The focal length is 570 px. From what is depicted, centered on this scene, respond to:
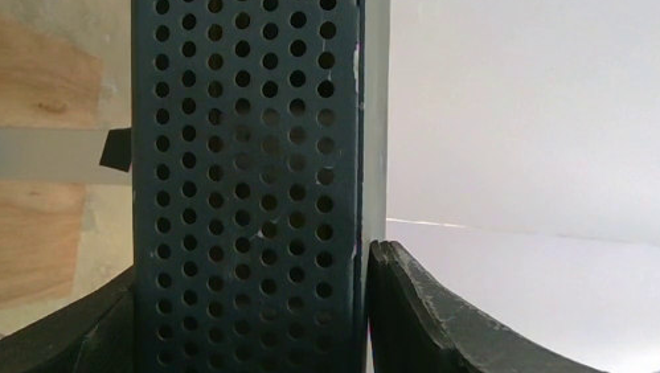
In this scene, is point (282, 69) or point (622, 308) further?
point (622, 308)

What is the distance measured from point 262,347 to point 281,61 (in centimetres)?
5.0

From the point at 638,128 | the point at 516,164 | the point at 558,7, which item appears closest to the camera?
the point at 558,7

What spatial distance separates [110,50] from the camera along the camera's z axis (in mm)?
547

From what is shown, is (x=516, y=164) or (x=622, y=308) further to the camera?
(x=622, y=308)

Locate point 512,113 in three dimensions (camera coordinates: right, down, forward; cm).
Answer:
(24.9, -10.1, 78.1)

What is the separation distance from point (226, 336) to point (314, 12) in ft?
0.193

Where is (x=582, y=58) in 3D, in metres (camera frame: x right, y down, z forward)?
(0.297, -0.151, 0.669)

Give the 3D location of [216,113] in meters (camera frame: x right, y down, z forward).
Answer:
(-0.020, -0.013, 0.100)

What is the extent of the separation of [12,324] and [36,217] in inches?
3.43

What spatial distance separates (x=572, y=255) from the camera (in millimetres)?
1060

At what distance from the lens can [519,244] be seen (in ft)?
3.531

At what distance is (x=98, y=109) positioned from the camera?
0.537 m

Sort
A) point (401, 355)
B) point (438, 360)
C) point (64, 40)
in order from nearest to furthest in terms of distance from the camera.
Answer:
point (438, 360) < point (401, 355) < point (64, 40)

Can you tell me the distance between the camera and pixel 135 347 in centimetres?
10.7

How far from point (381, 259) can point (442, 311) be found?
27mm

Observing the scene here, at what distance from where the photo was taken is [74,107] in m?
0.491

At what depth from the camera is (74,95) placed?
1.605 ft

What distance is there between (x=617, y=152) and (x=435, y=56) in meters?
0.323

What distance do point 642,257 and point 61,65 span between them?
101.4 cm

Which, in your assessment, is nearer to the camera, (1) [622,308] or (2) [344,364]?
(2) [344,364]

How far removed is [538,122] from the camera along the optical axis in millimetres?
788

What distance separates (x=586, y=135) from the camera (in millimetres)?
799
